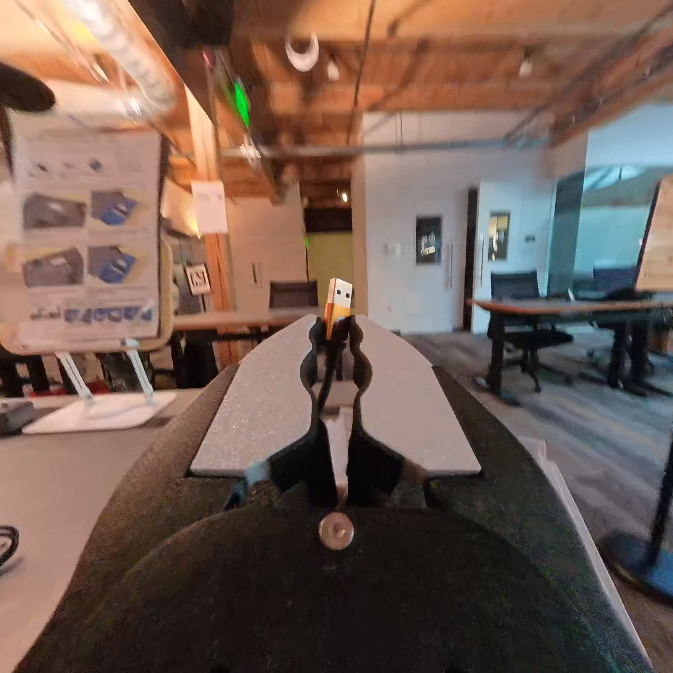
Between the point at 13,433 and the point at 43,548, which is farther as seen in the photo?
the point at 13,433

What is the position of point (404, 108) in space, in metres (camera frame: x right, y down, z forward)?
(0.897, -3.016, 3.734)

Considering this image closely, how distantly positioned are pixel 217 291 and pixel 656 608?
311.4 cm

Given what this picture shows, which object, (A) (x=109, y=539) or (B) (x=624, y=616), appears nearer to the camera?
(A) (x=109, y=539)

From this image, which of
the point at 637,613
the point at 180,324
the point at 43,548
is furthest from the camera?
the point at 180,324

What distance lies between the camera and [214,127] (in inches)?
98.60

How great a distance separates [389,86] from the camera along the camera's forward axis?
3639 mm

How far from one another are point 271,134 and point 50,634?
19.242 ft

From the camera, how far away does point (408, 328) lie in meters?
4.956

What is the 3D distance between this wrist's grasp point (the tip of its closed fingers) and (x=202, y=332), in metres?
1.946

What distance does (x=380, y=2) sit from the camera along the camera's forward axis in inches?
95.22

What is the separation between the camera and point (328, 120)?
437.7 centimetres

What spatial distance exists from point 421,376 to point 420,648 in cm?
6.2

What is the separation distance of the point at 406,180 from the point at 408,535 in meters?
5.210

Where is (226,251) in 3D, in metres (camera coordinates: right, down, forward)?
(-1.054, -0.812, 2.707)

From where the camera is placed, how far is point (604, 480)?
1347 millimetres

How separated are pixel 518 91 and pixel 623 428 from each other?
437.1 cm

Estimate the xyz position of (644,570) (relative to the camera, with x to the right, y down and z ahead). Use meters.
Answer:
(1.001, 0.760, 0.919)

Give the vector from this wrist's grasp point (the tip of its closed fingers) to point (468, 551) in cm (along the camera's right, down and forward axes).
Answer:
(2.2, 4.4, -9.7)

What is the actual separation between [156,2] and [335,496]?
8.664 ft

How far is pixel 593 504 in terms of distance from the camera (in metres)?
1.214

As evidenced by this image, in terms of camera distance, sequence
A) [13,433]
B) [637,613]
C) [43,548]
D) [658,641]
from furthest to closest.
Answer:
[637,613], [658,641], [13,433], [43,548]

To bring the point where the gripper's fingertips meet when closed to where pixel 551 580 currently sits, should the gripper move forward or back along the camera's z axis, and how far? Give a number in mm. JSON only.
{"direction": "back", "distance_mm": 97}

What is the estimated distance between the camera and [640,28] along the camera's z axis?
2.551 meters

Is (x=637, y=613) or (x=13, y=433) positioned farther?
(x=637, y=613)

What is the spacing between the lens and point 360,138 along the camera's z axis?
4.547 metres

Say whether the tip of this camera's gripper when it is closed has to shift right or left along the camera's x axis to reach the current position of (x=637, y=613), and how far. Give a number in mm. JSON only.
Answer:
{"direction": "right", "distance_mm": 896}
